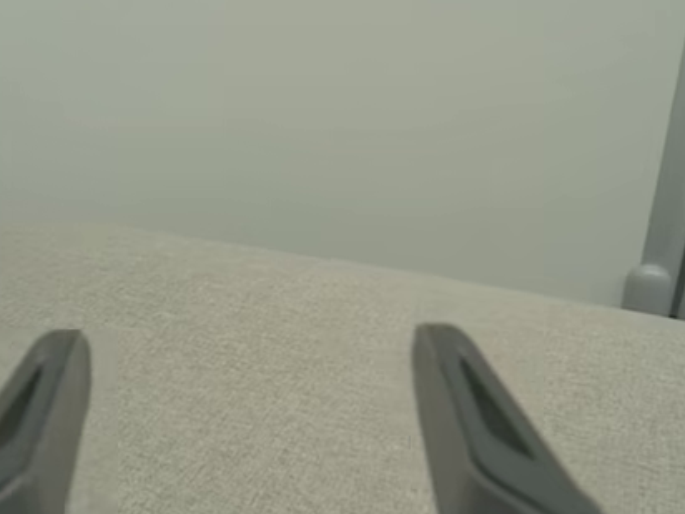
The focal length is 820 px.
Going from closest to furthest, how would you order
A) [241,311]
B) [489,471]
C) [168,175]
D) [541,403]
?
[489,471], [541,403], [241,311], [168,175]

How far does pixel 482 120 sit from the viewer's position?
0.814 m

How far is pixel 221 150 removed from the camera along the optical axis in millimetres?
914

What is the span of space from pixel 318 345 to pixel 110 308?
0.390 feet

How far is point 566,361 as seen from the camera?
0.406m

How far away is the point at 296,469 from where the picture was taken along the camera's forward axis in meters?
0.319

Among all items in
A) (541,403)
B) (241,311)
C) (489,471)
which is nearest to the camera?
(489,471)

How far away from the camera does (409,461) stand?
0.326 m

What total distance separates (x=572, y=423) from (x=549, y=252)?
504mm

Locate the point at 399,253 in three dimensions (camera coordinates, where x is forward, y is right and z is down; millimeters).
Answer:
(891, 58, -3)

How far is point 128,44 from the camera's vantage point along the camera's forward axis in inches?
35.43

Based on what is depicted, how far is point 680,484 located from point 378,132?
576mm

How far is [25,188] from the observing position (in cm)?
102.6

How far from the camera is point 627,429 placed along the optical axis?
1.158 ft

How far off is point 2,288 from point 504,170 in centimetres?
51.9

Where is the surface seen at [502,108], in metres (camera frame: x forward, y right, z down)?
(0.803, 0.147, -0.138)

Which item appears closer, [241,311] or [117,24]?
[241,311]

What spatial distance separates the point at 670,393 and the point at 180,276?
0.264 metres

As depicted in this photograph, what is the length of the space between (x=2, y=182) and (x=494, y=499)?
3.499ft

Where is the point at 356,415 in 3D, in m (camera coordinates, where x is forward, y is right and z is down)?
(0.352, 0.005, 0.068)

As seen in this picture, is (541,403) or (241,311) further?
(241,311)

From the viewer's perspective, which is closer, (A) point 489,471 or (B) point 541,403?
(A) point 489,471

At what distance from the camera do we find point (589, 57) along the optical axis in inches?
30.04
